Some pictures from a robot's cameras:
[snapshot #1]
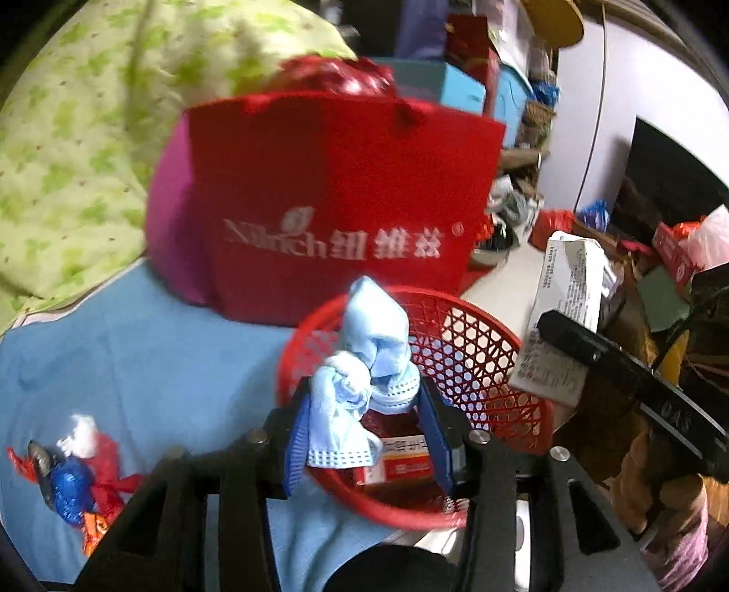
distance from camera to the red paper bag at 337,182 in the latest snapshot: 8.8 inches
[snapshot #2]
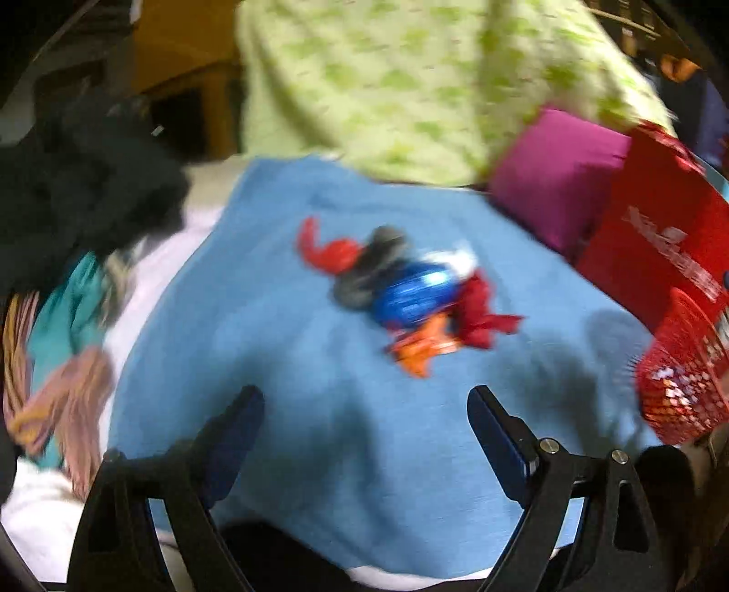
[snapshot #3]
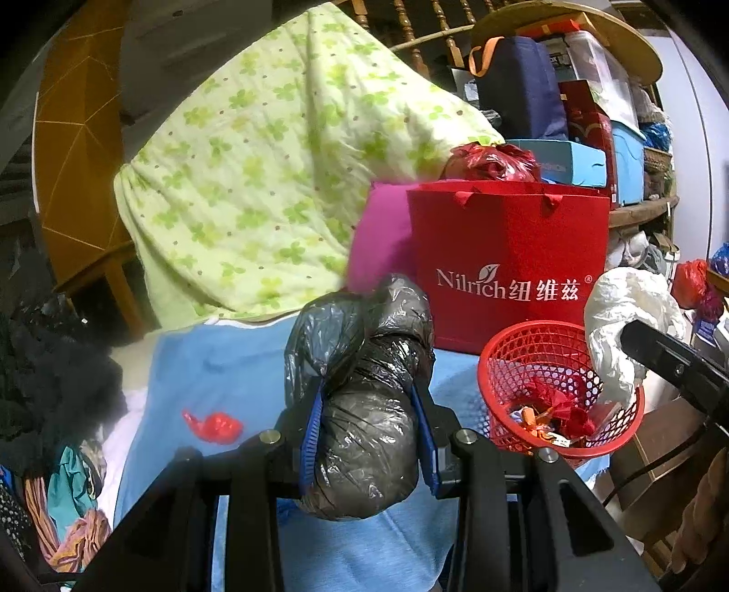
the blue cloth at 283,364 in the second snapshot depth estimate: 11.3 inches
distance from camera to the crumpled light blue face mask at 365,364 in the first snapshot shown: 4.5 inches
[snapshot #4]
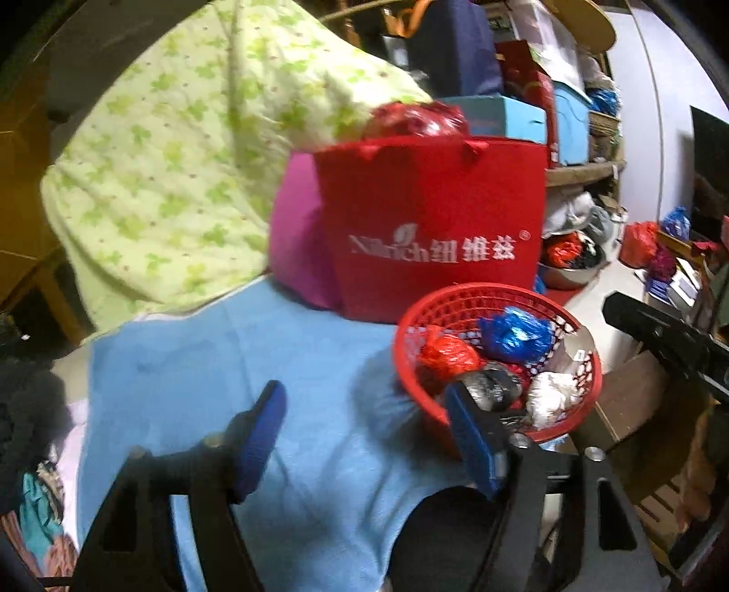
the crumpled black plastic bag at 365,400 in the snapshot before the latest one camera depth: 3.9 inches
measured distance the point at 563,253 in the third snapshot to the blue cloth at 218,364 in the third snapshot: 32.4 inches
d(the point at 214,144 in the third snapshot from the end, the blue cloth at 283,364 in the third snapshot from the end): 34.9 inches
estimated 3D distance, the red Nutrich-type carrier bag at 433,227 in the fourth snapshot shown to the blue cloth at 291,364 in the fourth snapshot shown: 13.2 inches
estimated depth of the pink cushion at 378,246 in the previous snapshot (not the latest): 26.4 inches
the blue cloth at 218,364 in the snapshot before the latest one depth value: 27.4 inches
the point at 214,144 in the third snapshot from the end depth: 28.9 inches
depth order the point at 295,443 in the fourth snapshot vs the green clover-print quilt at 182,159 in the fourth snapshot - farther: the green clover-print quilt at 182,159 in the fourth snapshot
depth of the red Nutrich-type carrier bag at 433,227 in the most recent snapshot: 14.1 inches
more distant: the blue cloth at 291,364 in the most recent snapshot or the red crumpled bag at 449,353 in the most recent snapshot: the blue cloth
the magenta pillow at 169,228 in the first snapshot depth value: 14.4 inches
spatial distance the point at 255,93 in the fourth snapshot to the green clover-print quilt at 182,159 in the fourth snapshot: 15.3 inches
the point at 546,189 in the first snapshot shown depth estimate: 67.6 inches
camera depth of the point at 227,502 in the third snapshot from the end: 7.3 inches
